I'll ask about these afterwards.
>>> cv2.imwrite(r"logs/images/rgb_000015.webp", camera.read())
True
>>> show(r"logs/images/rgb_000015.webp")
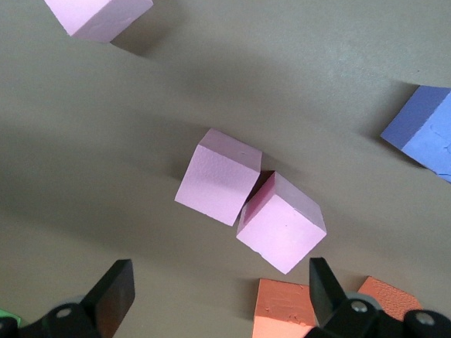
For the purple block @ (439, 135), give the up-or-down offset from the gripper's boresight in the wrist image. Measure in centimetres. 6.5 up
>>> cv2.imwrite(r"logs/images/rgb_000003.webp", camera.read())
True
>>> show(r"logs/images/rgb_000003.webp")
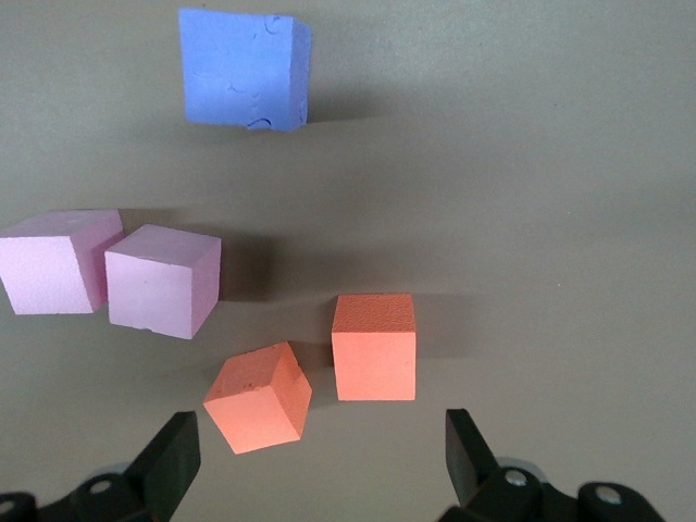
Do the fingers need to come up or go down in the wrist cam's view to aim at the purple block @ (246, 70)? up
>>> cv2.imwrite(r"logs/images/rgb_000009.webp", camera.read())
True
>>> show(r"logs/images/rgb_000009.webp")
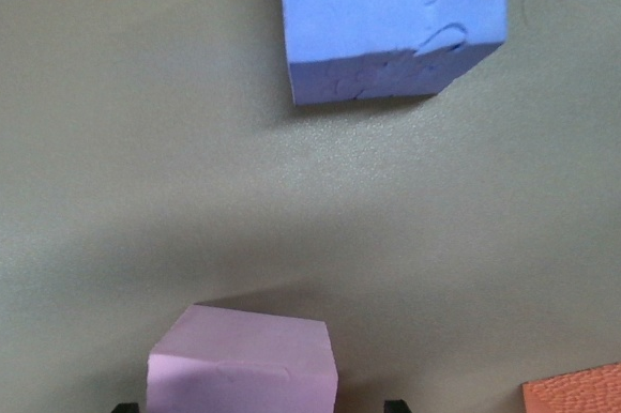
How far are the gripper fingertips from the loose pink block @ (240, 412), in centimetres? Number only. 3.1
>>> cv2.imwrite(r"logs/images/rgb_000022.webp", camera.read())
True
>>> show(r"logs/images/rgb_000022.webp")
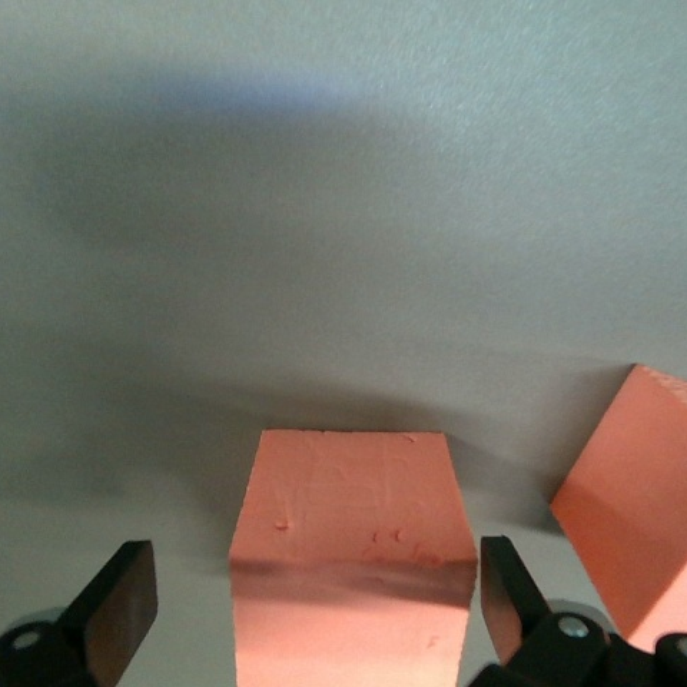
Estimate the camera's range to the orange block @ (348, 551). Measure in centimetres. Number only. 13.9
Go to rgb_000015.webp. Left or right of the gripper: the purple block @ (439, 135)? right
